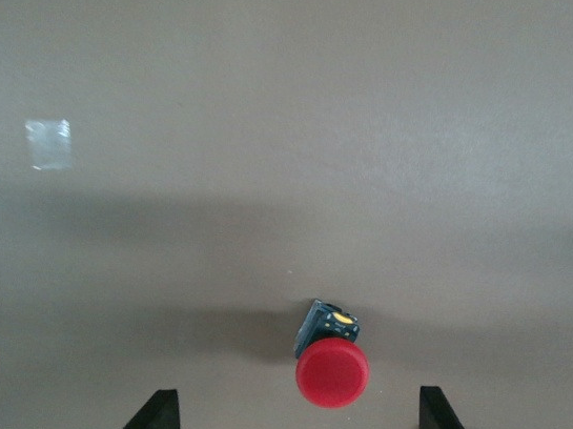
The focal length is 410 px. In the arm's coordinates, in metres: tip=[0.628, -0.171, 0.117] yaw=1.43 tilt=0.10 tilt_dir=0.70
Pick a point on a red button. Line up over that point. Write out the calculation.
Red button: pixel (331, 370)
Spot straight below the gripper: (299, 305)
Error right in the picture ≈ 0.016 m
Error up in the picture ≈ -0.013 m
Picture right, in the arm's axes = (cos(yaw), sin(yaw)) = (cos(1.43), sin(1.43)) = (0.140, 0.990)
Picture up, in the arm's axes = (-sin(yaw), cos(yaw)) = (-0.990, 0.140)
Move = error right × picture right + error up × picture up = 0.016 × (0.140, 0.990) + (-0.013) × (-0.990, 0.140) = (0.015, 0.014) m
New position = tip + move = (0.628, -0.171) + (0.015, 0.014) = (0.643, -0.157) m
Length of the move = √(0.015² + 0.014²) = 0.021 m
Lined up before the move (within 0.02 m)? 0.021 ≥ 0.02, so no
